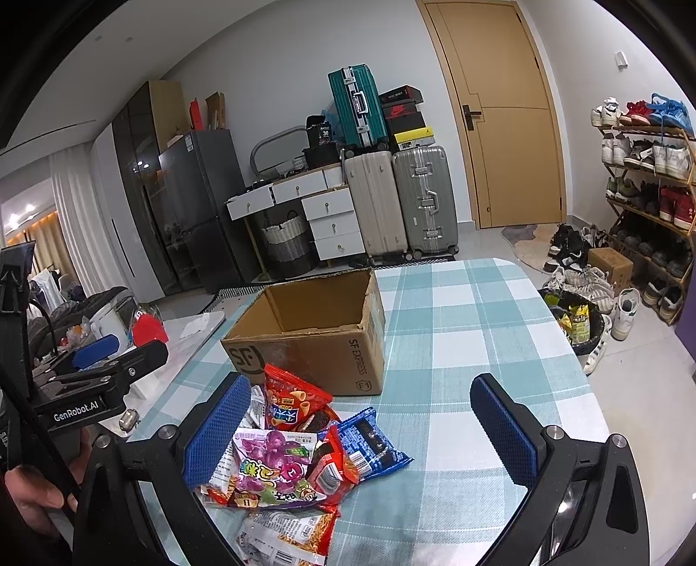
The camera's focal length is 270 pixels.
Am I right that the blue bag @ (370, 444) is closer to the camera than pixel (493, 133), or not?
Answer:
yes
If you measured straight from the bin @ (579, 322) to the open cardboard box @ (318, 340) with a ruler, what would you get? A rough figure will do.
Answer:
about 66 cm
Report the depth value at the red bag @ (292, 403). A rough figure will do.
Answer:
about 27 cm
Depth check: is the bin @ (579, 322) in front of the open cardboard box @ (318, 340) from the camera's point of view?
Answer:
no
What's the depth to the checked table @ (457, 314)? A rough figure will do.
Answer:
about 42 cm
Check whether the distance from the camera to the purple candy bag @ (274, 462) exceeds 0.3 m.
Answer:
no
